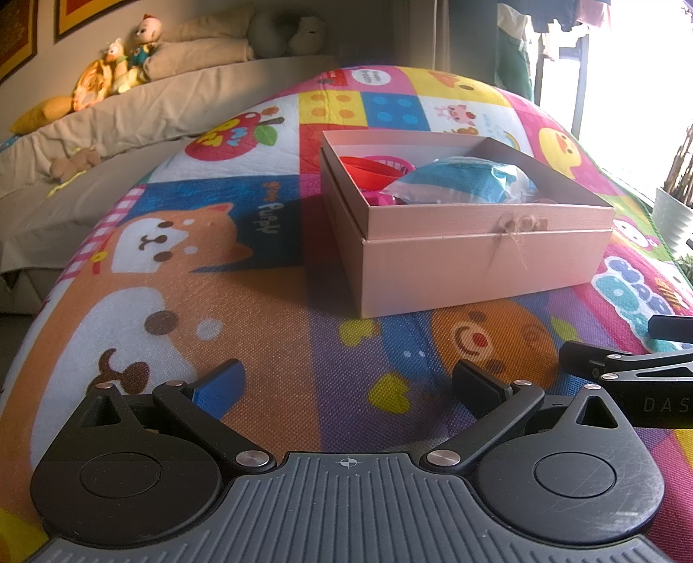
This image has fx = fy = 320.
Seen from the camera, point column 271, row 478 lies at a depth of 2in.
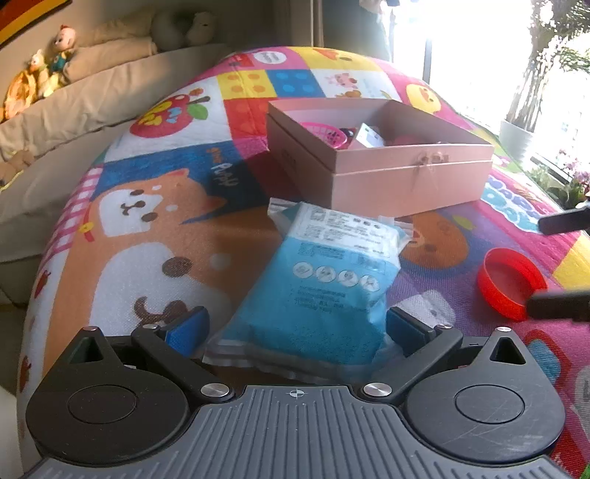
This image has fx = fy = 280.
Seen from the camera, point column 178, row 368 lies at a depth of 3in.
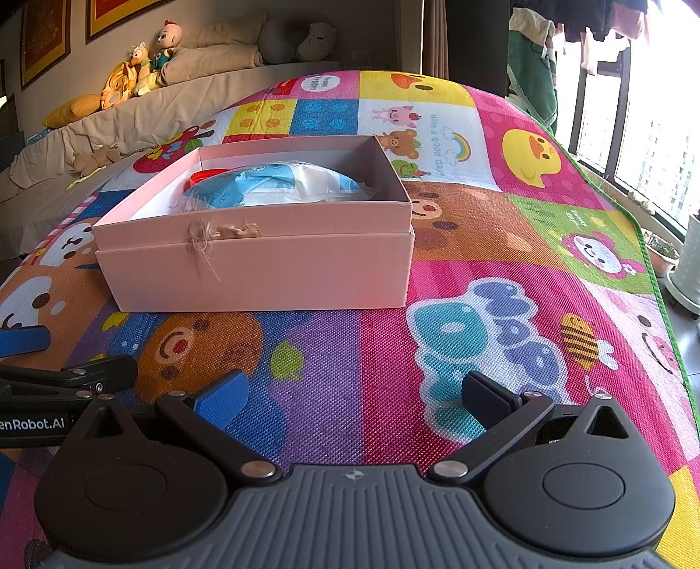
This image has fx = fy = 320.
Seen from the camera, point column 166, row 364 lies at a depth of 6in.
